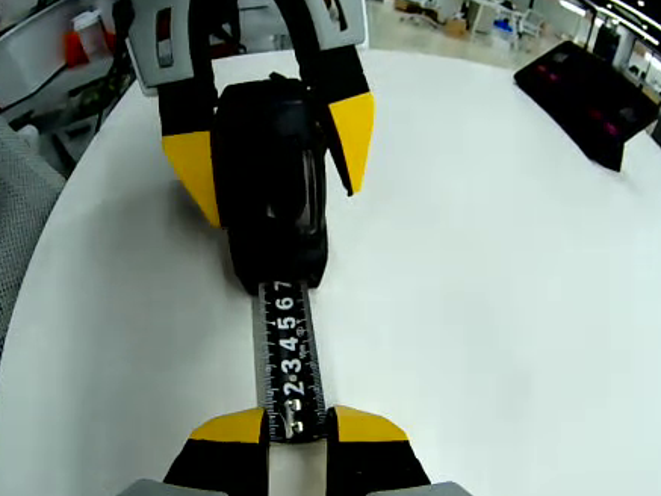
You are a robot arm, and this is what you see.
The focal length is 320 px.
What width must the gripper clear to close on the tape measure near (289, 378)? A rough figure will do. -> 1in
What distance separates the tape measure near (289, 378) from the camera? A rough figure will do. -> 5in
